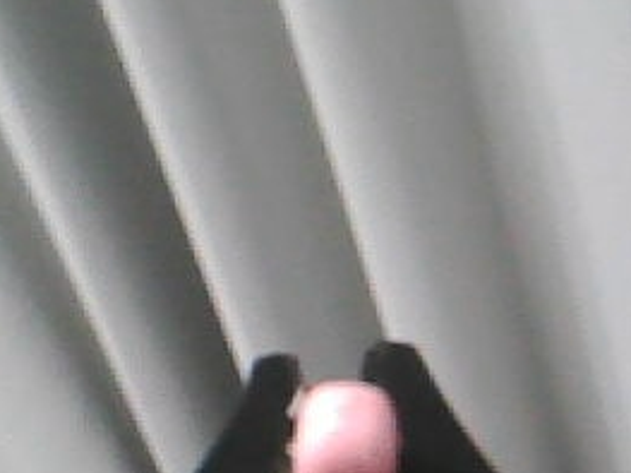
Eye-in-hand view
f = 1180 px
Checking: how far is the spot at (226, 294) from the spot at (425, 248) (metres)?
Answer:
0.106 m.
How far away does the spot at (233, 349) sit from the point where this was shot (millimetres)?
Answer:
611 mm.
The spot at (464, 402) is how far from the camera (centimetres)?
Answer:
58.3 cm.
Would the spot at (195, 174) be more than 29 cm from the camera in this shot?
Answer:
Yes.
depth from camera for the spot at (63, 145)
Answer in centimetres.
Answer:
58.6 cm.
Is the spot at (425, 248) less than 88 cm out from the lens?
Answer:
Yes.
